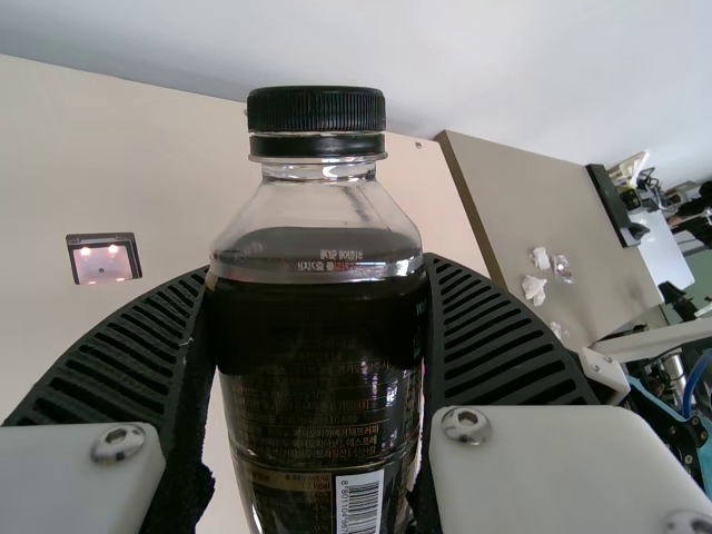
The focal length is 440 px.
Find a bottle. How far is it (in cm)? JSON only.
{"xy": [317, 284], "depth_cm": 9.9}
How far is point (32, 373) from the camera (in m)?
0.358
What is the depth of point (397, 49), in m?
0.634
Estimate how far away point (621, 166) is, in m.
1.279
